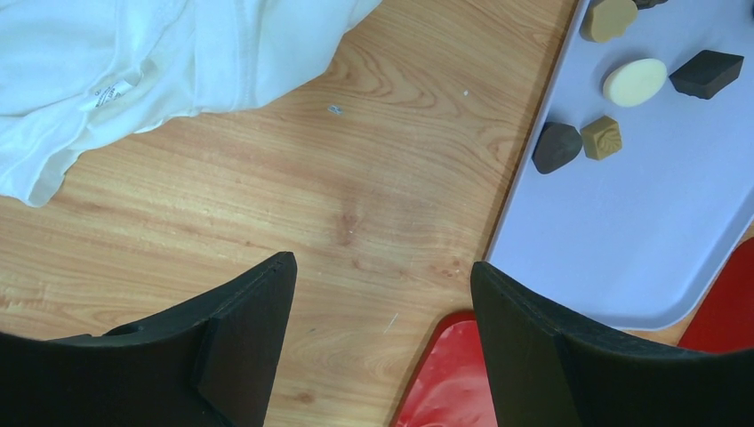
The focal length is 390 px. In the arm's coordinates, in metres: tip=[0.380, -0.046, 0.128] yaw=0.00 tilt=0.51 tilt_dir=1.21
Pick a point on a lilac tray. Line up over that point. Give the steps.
Lilac tray: pixel (621, 227)
Going straight down, the gripper lands at: (351, 179)
Offset right in the picture ≈ 0.218 m
Offset up in the picture ≈ -0.049 m
Picture right, in the arm's axes = (cos(yaw), sin(yaw)) = (cos(0.00), sin(0.00)) = (1.000, 0.000)
Picture up, in the arm's axes = (-sin(yaw), cos(yaw)) = (0.000, 1.000)
Move = offset right × picture right + offset up × picture up = 0.218 × (1.000, 0.000) + (-0.049) × (0.000, 1.000) = (0.218, -0.049) m
Goal = tip + move = (0.380, -0.046) + (0.218, -0.049) = (0.598, -0.095) m
Length of the move = √(0.218² + (-0.049)²) = 0.223 m
Lined up before moving (within 0.02 m)? 0.223 ≥ 0.02, so no
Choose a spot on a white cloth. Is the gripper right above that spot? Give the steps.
White cloth: pixel (116, 66)
Going straight down, the gripper lands at: (351, 179)
Offset right in the picture ≈ -0.104 m
Offset up in the picture ≈ 0.070 m
Picture right, in the arm's axes = (cos(yaw), sin(yaw)) = (cos(0.00), sin(0.00)) = (1.000, 0.000)
Picture up, in the arm's axes = (-sin(yaw), cos(yaw)) = (0.000, 1.000)
Move = offset right × picture right + offset up × picture up = -0.104 × (1.000, 0.000) + 0.070 × (0.000, 1.000) = (-0.104, 0.070) m
Goal = tip + move = (0.380, -0.046) + (-0.104, 0.070) = (0.276, 0.024) m
Length of the move = √((-0.104)² + 0.070²) = 0.125 m
Lined up (within 0.02 m)? 0.125 ≥ 0.02, so no
